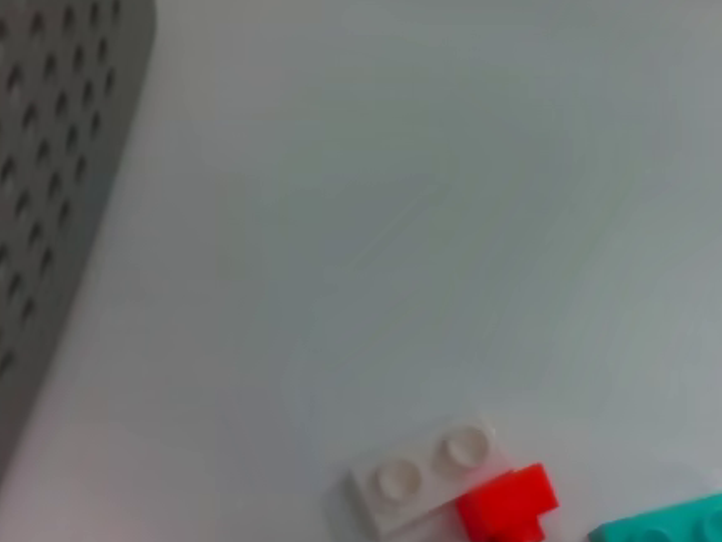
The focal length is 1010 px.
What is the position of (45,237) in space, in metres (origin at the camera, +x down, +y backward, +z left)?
(-0.006, -0.179, 0.054)

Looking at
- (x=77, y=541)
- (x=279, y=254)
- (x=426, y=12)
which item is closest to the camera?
(x=77, y=541)

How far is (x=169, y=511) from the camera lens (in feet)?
0.666

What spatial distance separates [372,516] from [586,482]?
0.158 ft

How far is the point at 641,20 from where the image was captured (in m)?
0.268

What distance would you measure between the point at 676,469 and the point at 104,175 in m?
0.135

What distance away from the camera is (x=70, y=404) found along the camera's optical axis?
0.210 m

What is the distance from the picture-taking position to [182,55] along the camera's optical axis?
24.8cm

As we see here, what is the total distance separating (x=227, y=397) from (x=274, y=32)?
0.312 feet

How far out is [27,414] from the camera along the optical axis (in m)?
0.196

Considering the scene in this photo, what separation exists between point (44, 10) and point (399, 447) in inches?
4.28

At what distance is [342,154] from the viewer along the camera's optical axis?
0.241 meters

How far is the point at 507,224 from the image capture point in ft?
0.779

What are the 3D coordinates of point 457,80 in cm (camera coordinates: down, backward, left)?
(-4.8, -25.4, -2.4)

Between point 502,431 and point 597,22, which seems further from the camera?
point 597,22

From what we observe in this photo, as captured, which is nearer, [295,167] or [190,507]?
[190,507]

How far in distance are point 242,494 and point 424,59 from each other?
117 mm

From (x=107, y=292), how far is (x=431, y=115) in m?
0.087

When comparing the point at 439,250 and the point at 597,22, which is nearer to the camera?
the point at 439,250

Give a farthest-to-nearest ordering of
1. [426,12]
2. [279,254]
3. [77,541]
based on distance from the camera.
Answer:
[426,12] > [279,254] > [77,541]

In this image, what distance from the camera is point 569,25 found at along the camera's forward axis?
10.42 inches

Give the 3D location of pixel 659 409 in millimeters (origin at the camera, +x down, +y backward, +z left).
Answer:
(31, -221, -66)

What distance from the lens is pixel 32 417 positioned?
208mm
